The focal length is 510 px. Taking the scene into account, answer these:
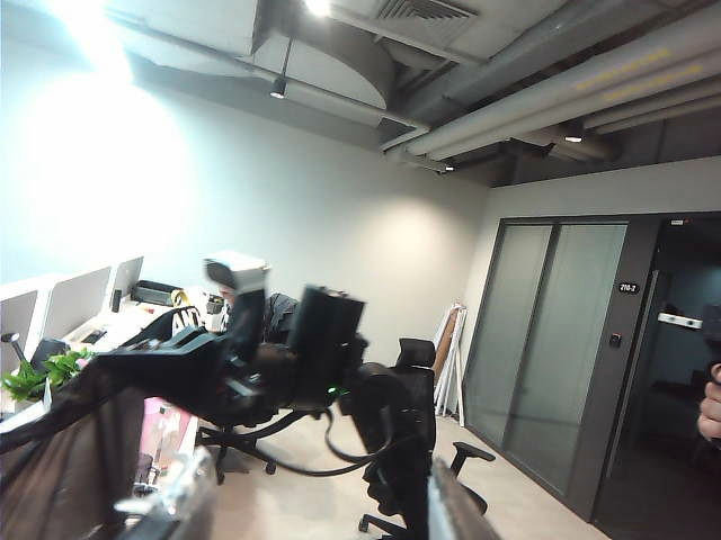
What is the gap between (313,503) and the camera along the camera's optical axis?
2949 millimetres

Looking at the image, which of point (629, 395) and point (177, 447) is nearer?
point (177, 447)

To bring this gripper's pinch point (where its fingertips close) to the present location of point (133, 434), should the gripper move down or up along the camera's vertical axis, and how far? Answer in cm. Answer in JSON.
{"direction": "down", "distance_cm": 8.4}

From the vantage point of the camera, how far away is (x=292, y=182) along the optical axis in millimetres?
4805

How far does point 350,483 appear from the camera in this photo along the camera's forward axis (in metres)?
3.291

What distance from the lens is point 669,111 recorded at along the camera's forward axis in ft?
11.318

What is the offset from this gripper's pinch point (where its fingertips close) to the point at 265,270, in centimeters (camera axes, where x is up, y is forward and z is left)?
(3.9, 32.2, 7.6)

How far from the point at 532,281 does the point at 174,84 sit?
3623mm

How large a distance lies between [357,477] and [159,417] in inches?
89.03

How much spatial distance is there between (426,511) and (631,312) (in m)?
3.590

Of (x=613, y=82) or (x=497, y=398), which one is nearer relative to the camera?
(x=613, y=82)

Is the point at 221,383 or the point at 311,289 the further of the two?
the point at 311,289

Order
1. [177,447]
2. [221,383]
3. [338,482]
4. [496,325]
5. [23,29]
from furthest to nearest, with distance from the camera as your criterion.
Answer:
[496,325] → [23,29] → [338,482] → [177,447] → [221,383]

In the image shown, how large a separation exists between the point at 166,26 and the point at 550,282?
11.730 feet

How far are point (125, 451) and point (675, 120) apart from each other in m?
4.200

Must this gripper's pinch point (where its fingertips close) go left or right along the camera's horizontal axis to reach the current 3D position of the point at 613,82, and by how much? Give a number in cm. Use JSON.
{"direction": "right", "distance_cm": 122.2}

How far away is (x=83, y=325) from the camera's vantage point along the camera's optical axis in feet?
9.303

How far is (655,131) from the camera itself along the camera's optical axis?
3.787 meters

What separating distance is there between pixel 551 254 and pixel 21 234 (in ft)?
14.292

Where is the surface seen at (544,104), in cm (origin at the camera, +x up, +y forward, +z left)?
(98.6, 302.1, -102.6)

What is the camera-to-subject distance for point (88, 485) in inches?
13.93

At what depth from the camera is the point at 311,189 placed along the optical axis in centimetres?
487.5

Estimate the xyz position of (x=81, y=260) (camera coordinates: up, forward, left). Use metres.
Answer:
(0.089, 4.153, 2.329)

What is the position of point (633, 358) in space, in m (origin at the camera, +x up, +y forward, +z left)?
(-0.593, 3.500, -1.794)

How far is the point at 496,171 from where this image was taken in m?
5.589

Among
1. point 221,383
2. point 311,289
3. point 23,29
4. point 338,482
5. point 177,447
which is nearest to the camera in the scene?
point 221,383

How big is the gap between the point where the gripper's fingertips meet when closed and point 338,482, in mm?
3443
